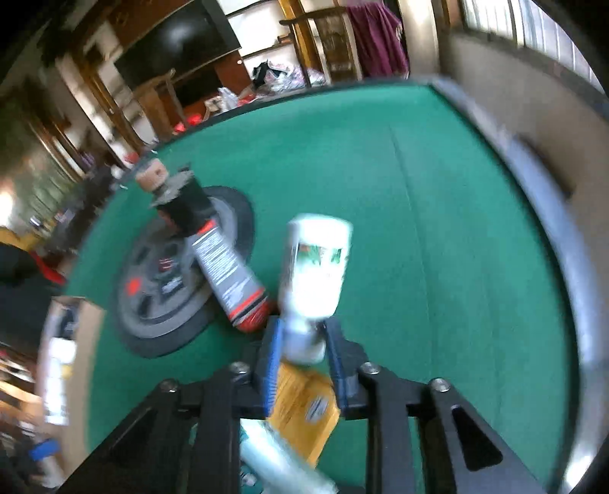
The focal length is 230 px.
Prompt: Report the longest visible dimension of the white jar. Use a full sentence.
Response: The length of the white jar is about 87 millimeters.

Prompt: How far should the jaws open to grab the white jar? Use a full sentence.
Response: A gripper closing on the white jar needs an opening of about 34 millimeters.

